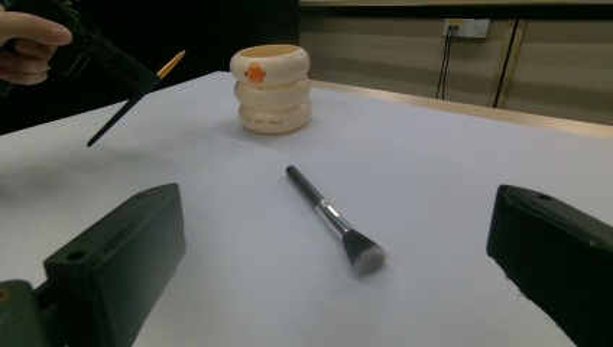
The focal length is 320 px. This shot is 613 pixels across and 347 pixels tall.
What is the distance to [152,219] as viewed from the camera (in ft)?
0.229

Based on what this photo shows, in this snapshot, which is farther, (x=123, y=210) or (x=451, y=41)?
(x=451, y=41)

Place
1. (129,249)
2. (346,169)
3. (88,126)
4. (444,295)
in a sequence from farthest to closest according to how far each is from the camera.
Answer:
(88,126)
(346,169)
(444,295)
(129,249)

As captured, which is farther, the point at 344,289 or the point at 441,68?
the point at 441,68

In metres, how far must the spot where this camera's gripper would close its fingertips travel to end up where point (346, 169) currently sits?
0.220

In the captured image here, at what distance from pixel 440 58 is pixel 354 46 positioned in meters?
0.419

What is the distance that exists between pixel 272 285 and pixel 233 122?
0.303 metres

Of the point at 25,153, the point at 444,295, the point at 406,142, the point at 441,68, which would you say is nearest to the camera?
the point at 444,295

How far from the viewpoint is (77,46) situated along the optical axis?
0.957 feet

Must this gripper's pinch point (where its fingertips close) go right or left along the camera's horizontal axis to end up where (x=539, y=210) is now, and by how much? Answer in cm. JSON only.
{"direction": "right", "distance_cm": 4.8}

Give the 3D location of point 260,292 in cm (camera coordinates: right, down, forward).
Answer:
(-3.0, 7.9, 20.7)

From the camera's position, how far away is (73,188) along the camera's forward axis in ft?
1.095

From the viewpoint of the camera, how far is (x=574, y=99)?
47.65 inches

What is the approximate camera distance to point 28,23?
0.264 metres

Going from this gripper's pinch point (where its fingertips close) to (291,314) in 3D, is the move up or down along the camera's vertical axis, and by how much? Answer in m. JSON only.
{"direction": "down", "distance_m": 0.080}

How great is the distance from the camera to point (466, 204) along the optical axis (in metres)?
0.268

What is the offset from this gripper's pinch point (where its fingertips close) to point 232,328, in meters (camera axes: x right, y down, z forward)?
(-0.053, 0.087, 0.075)

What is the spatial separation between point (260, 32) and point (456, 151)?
1.094 meters

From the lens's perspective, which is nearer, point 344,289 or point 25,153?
point 344,289

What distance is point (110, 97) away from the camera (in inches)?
33.61

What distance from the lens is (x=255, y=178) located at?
327 mm

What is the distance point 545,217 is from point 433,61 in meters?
1.522

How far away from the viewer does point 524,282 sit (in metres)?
0.081

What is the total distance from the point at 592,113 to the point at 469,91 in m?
0.442

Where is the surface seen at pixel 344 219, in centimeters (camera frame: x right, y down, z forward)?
(3.0, 3.7, 24.8)

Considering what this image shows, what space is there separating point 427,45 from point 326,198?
4.445ft

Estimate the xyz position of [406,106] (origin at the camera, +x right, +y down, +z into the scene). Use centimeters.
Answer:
(15.1, -10.0, 47.2)
